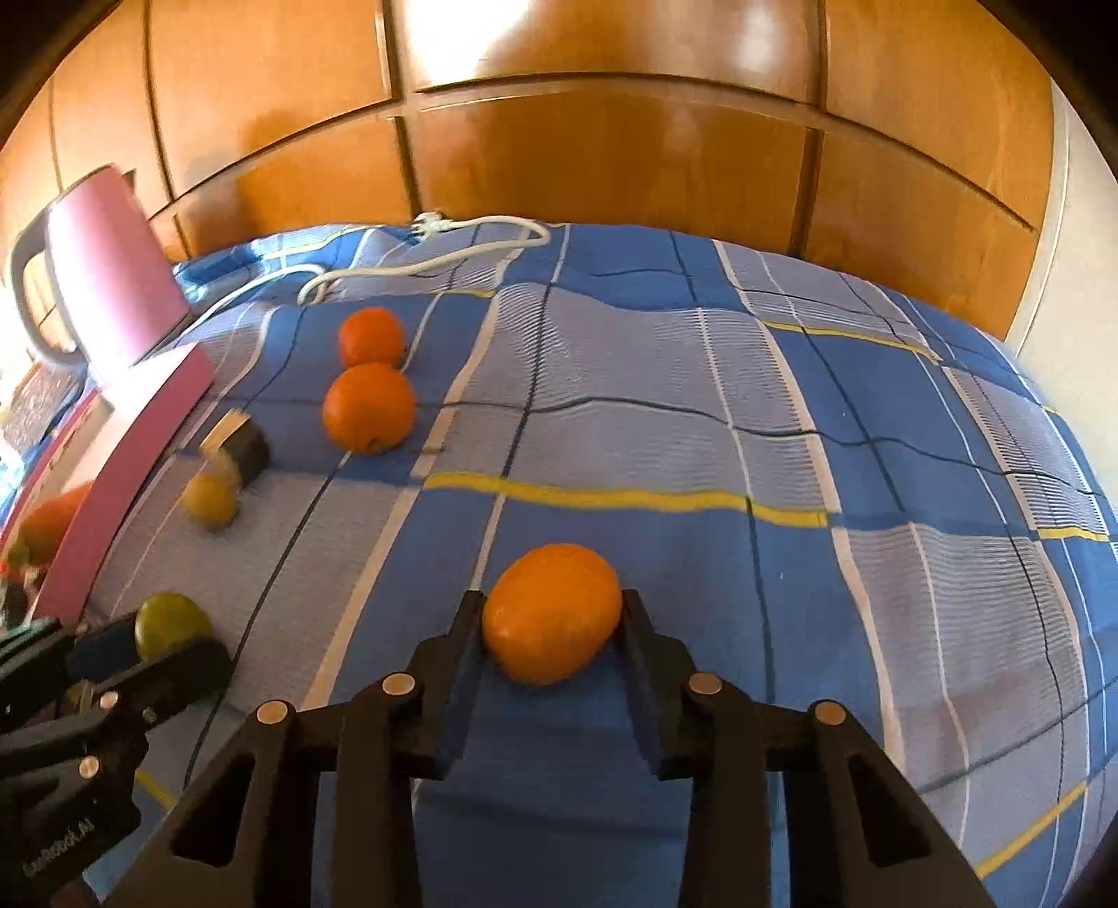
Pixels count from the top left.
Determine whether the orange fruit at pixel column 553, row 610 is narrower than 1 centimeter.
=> No
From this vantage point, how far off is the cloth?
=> 15.0 centimeters
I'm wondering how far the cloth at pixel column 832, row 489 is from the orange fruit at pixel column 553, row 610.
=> 13.1 centimeters
